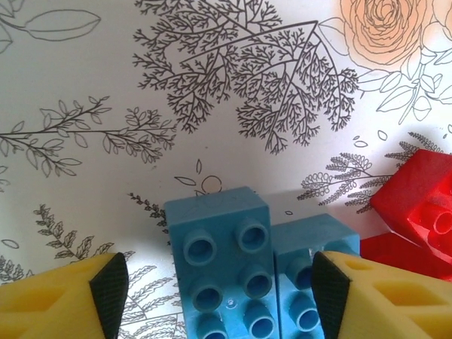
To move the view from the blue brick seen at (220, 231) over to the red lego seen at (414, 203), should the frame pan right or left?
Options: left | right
right
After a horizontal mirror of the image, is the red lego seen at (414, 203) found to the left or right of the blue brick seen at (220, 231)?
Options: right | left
left
